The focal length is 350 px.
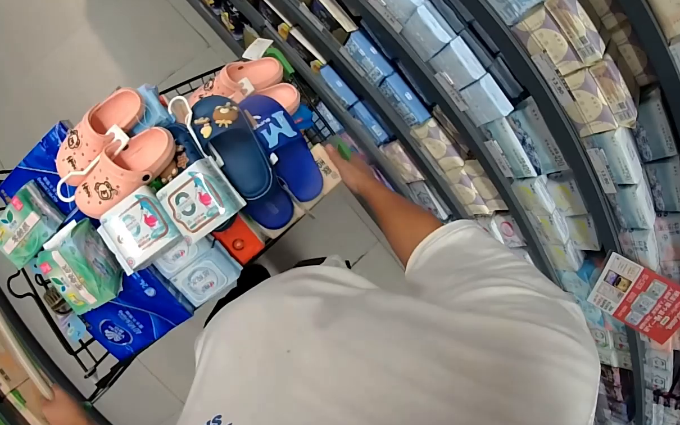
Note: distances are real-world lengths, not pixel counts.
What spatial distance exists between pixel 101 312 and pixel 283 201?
16.78 inches

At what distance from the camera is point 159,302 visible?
56.0cm

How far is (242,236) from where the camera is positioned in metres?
0.669

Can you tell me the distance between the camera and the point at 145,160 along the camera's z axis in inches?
19.77

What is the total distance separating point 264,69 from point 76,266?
546mm

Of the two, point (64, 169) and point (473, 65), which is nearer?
point (64, 169)

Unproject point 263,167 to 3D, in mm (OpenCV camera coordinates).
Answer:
(-128, -76, 573)

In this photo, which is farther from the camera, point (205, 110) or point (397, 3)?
point (397, 3)

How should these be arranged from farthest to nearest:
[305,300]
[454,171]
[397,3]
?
[454,171] > [397,3] > [305,300]

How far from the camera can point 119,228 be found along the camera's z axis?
1.492 ft

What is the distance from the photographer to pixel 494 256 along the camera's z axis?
0.331 m

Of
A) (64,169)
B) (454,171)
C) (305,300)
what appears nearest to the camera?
(305,300)

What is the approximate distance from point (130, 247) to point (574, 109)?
760mm

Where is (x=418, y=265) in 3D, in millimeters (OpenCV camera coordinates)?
(94, 63, 402)

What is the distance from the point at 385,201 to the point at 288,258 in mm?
1354

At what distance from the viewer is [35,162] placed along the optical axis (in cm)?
44.8

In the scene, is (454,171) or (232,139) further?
(454,171)

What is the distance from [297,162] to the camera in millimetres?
661

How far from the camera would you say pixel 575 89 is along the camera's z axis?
1.472 ft

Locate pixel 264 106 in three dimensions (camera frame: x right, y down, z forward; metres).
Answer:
(-0.146, -0.209, 0.647)

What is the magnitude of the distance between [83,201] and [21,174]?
0.628 ft

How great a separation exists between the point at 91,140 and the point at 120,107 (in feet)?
0.285

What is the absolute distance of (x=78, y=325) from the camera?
47.1 centimetres
